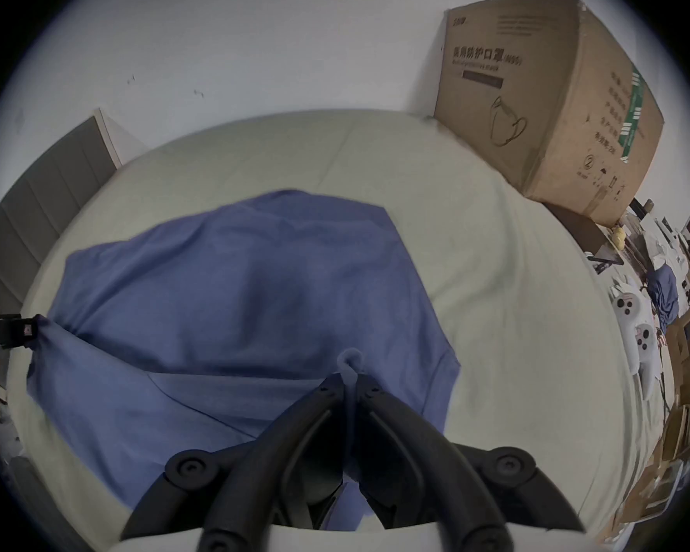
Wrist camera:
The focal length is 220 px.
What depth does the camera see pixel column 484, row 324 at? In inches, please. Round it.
7in
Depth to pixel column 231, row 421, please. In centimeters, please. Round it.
11cm
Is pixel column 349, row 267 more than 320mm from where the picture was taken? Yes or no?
no
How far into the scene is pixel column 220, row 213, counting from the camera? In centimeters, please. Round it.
21cm
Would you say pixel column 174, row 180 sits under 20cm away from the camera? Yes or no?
no
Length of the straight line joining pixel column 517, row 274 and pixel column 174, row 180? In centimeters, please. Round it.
61cm
